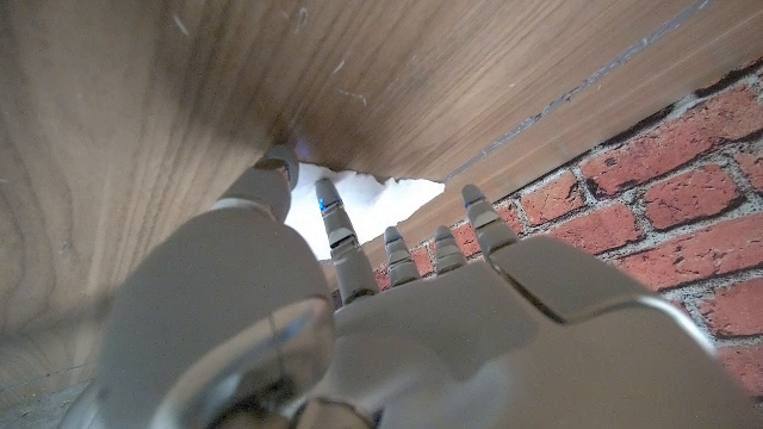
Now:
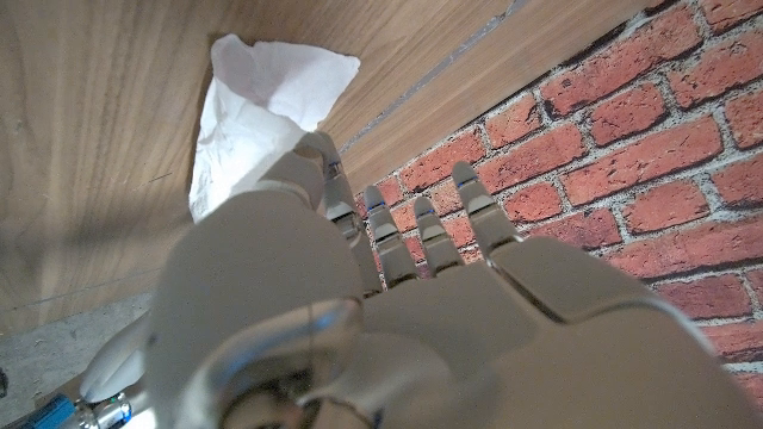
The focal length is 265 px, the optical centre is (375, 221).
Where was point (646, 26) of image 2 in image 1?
[700, 107]
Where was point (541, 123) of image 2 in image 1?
[585, 202]
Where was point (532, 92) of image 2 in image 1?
[571, 170]
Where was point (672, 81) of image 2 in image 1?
[743, 163]
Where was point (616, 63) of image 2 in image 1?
[669, 143]
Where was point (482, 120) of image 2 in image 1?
[517, 196]
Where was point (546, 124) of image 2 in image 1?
[590, 203]
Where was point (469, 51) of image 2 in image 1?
[503, 145]
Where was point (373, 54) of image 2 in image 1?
[403, 160]
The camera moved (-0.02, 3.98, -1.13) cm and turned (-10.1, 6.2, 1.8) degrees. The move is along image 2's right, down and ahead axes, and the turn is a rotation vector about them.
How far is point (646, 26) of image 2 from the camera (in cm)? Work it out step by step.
Same point in image 1: (700, 107)
Lens distortion: small, but non-square pixels can throw off triangulation
Estimated depth: about 37.2 cm
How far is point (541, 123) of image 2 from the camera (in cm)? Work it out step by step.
Same point in image 1: (585, 202)
Lens distortion: small, but non-square pixels can throw off triangulation
Estimated depth: about 45.6 cm
